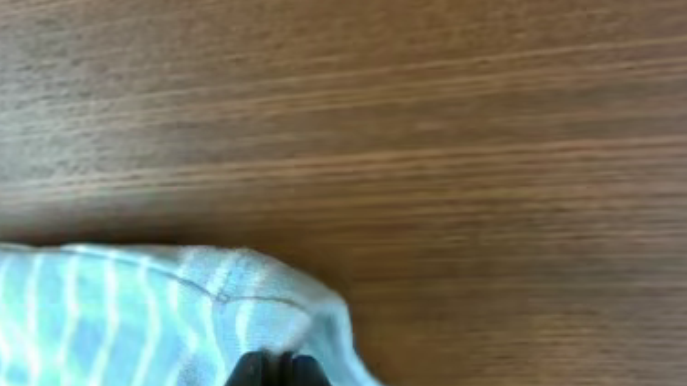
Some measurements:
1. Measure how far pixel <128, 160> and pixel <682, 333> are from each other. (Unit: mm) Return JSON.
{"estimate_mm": 168}
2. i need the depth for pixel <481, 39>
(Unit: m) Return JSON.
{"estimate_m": 0.168}
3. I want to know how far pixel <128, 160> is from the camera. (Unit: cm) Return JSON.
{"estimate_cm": 18.3}
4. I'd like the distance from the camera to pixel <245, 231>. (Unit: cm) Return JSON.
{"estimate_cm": 18.2}
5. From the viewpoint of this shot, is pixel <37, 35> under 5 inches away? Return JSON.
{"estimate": false}
